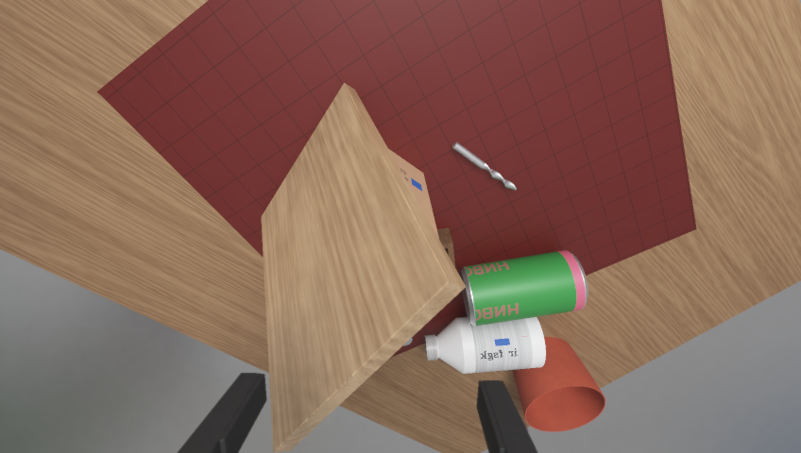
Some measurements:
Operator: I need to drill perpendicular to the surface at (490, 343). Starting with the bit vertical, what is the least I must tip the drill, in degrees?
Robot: 50
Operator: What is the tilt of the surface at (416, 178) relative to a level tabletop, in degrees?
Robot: 90
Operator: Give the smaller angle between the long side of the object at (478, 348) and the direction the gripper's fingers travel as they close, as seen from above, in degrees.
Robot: 6
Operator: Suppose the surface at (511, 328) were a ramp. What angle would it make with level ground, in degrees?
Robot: 75
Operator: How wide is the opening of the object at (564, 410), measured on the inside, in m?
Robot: 0.098
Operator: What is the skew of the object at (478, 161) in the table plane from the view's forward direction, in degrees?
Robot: 51
